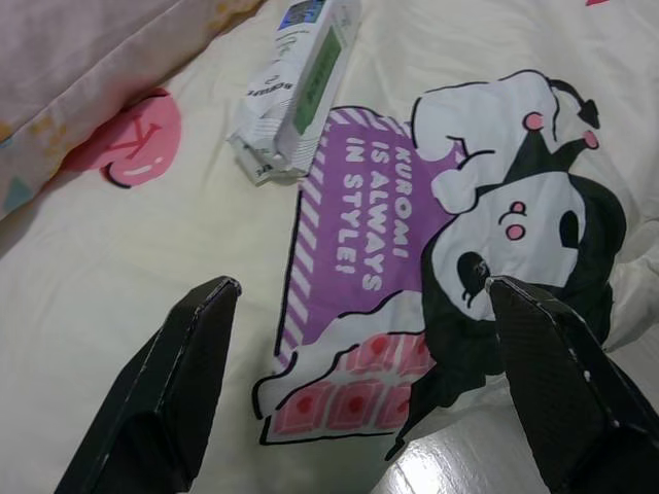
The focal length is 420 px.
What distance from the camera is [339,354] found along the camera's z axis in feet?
0.665

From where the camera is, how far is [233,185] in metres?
0.219

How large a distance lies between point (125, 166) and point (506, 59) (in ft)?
0.754

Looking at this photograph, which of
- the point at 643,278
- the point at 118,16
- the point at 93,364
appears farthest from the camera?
the point at 643,278

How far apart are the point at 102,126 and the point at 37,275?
0.089m

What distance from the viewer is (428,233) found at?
0.216m

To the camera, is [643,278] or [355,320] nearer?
[355,320]

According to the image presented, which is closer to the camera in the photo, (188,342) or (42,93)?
(188,342)

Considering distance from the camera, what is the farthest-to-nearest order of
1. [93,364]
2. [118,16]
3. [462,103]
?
[462,103]
[118,16]
[93,364]

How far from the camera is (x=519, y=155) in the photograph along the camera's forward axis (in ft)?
0.765

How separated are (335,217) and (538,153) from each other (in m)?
0.120

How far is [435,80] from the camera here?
0.837 feet

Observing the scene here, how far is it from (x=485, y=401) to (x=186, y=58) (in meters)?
0.292

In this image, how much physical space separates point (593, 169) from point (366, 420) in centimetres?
19.0

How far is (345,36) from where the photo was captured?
261 mm

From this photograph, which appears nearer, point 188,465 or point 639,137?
point 188,465

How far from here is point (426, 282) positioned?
0.693 ft

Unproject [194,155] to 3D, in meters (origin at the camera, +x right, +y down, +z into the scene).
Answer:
(-0.074, -0.050, 0.226)

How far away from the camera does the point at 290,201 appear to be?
0.215m

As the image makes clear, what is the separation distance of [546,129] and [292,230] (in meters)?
0.153

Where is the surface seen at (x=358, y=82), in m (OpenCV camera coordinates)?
(0.015, -0.099, 0.252)

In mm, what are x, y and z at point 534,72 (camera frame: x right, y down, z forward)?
(120, -106, 255)

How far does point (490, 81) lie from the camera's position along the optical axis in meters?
0.253
